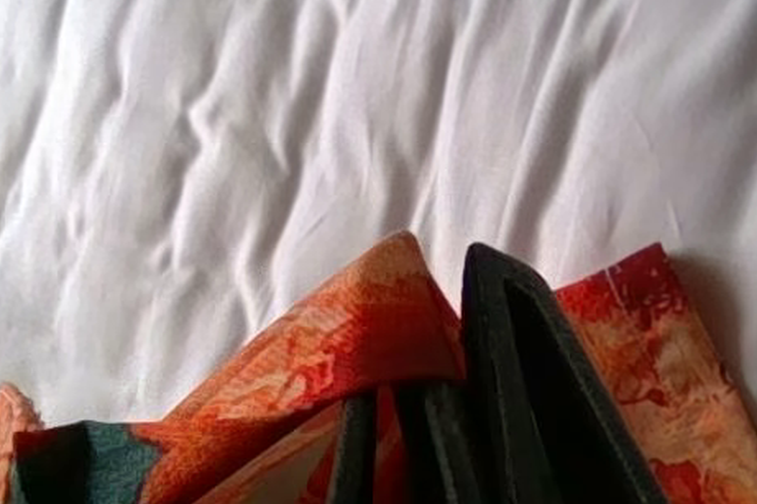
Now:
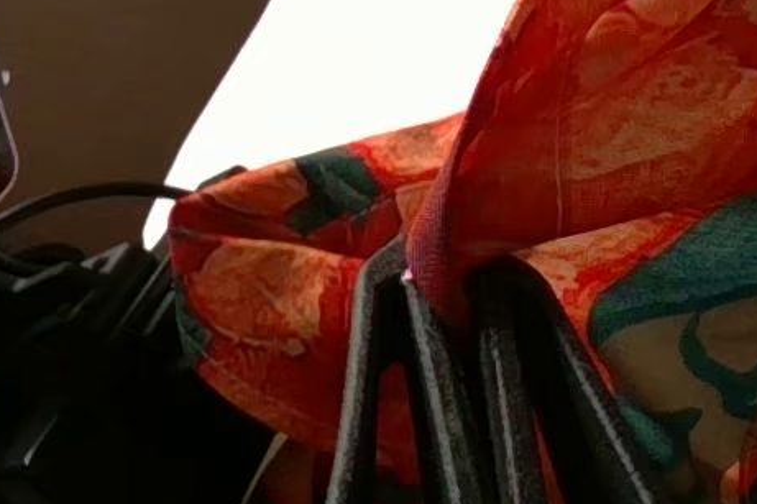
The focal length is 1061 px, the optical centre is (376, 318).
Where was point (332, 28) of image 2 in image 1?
out of view
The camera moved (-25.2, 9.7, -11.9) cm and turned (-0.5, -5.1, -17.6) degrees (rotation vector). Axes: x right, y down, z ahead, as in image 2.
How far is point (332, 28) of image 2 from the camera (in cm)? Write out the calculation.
Match in image 1: out of view, so can't triangulate
Depth ≈ 82.2 cm
